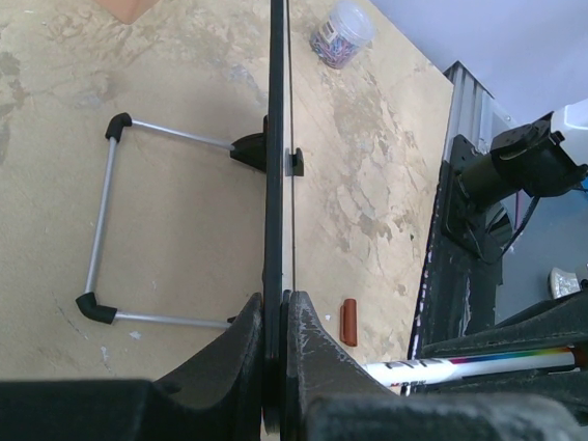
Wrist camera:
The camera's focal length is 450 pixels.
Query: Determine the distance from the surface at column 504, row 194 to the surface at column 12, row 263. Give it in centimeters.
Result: 52.1 centimetres
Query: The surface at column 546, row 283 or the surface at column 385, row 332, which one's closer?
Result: the surface at column 385, row 332
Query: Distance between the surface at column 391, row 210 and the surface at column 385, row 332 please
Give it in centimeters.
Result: 14.7 centimetres
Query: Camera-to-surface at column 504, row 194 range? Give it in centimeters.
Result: 55.2 centimetres
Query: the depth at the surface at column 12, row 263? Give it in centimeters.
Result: 27.1 centimetres
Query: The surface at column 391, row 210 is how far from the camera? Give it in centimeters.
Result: 50.5 centimetres
